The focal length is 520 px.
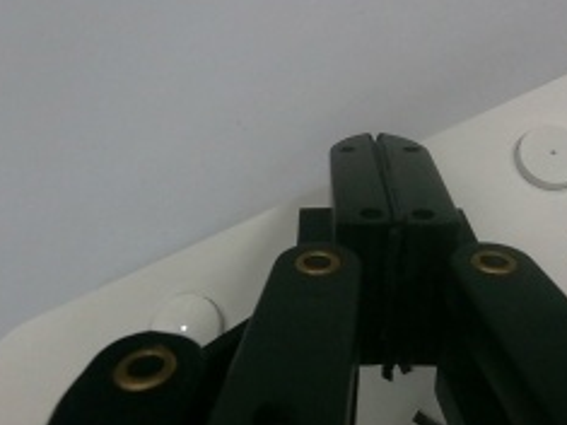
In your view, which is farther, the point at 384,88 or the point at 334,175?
the point at 384,88

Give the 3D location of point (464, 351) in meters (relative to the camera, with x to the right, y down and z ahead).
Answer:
(0.026, 0.020, 0.073)

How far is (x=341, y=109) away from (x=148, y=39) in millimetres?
70

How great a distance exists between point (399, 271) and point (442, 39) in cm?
10.4

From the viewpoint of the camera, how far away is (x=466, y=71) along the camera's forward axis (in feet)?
0.498

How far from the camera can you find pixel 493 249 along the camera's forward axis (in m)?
0.075

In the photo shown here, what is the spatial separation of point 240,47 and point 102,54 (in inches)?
1.81

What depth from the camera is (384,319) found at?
0.273ft

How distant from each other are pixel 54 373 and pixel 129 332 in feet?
0.053

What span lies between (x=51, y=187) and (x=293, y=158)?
0.233 ft

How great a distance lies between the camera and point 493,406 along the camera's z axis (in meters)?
0.066

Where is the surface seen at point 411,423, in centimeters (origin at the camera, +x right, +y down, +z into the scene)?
(2.3, 3.8, 9.3)

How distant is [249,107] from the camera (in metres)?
0.159

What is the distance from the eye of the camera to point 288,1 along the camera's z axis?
0.173 meters

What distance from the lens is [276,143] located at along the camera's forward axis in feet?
0.502

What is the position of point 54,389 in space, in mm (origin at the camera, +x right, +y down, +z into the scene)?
(-44, 34, 107)

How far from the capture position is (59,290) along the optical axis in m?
0.146

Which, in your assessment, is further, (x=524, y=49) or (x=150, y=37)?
(x=150, y=37)

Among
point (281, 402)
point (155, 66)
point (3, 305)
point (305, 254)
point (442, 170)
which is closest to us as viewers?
point (281, 402)

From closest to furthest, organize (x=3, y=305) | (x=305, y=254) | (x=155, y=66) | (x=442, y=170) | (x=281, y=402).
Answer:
(x=281, y=402) < (x=305, y=254) < (x=442, y=170) < (x=3, y=305) < (x=155, y=66)

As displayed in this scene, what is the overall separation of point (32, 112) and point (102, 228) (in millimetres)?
50

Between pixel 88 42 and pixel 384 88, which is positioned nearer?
pixel 384 88

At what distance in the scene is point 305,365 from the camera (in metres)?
0.057
